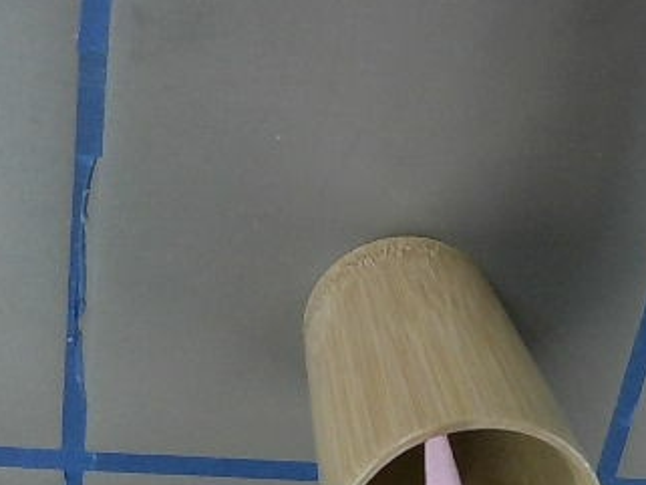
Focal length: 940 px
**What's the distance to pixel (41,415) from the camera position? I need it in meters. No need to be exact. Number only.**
0.39

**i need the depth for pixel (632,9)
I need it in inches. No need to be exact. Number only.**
13

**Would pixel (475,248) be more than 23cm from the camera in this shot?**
Yes.

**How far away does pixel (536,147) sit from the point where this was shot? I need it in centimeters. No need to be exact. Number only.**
36

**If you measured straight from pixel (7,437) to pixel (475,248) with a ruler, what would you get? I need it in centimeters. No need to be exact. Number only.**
21

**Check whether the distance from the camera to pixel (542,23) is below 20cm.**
No.

